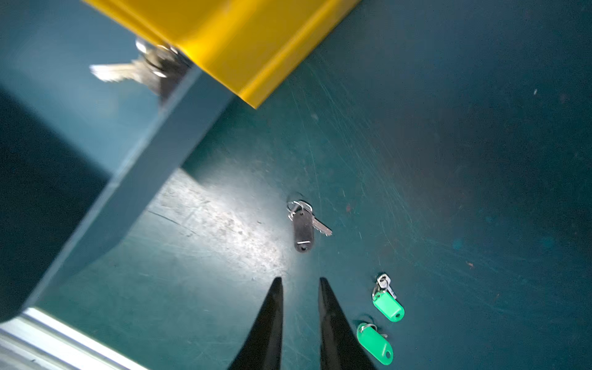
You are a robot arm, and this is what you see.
- depth to pixel column 242, row 333: 0.248 metres
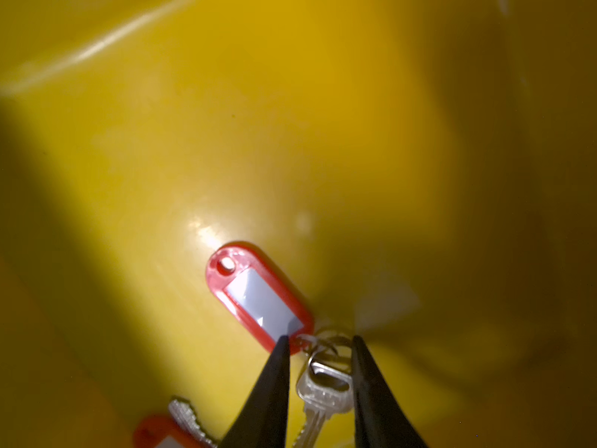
- depth to pixel column 159, row 324: 0.104 metres
